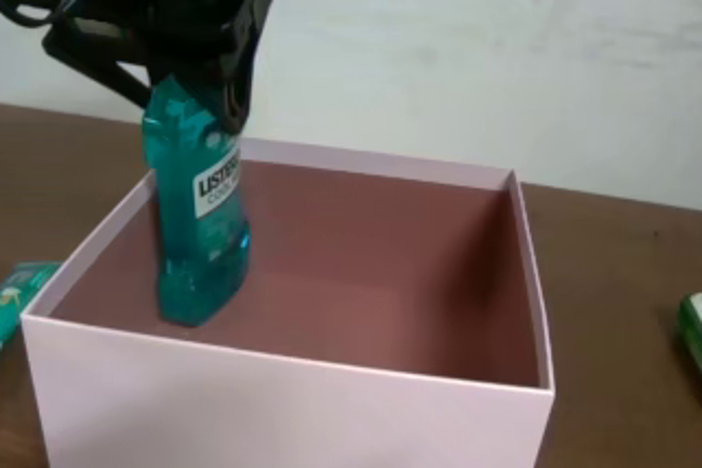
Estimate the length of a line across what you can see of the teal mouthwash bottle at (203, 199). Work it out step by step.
True size ≈ 4.4 cm
Edge pixels: (158, 203), (239, 196)
Apparent size = sqrt((239 - 158)^2 + (203 - 196)^2) = 81 px
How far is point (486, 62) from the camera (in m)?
0.580
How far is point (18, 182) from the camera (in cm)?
55.3
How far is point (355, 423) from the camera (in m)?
0.253
